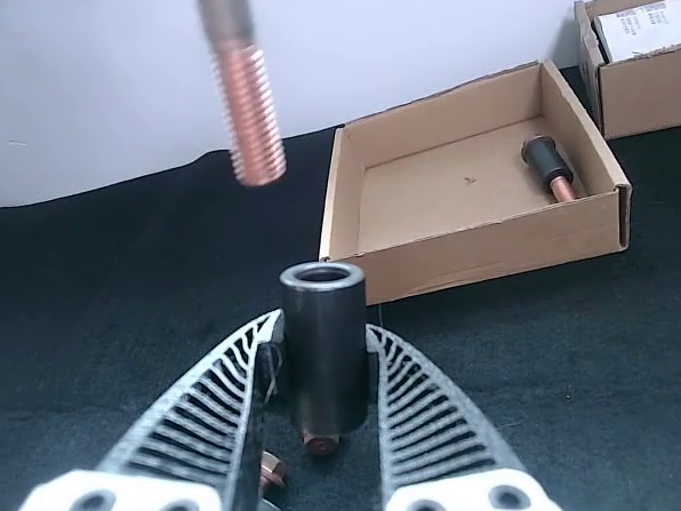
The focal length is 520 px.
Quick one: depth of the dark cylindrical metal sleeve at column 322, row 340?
Estimated at 4.7 inches.

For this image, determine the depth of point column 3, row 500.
I'd say 11.7 inches.

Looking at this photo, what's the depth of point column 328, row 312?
About 4.7 inches from the camera.

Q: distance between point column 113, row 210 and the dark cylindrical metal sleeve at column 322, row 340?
The distance is about 19.8 inches.

